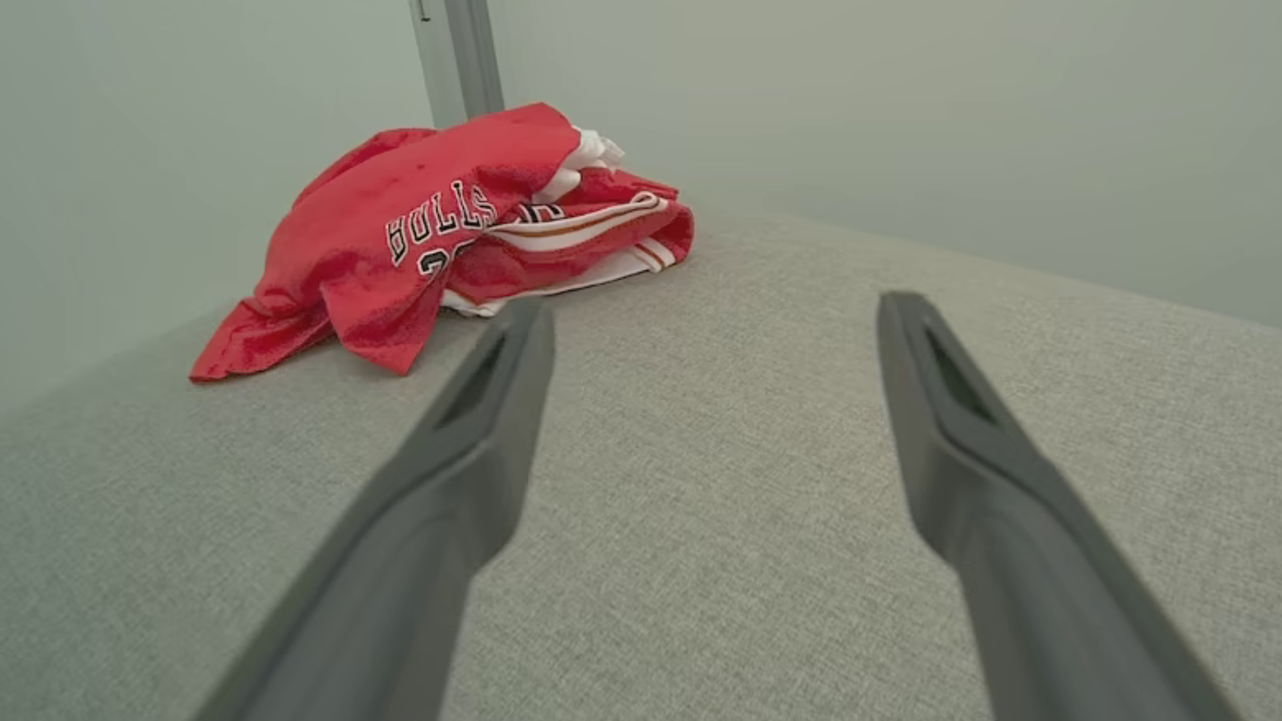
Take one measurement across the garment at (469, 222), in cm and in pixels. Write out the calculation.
True size ~ 24.1 cm
Opposite edges: (224, 321), (619, 162)
Size in the image = sqrt((619 - 224)**2 + (321 - 162)**2) = 426 px
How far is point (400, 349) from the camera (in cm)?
40.4
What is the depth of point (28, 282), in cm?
70.6
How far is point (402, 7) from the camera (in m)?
0.963
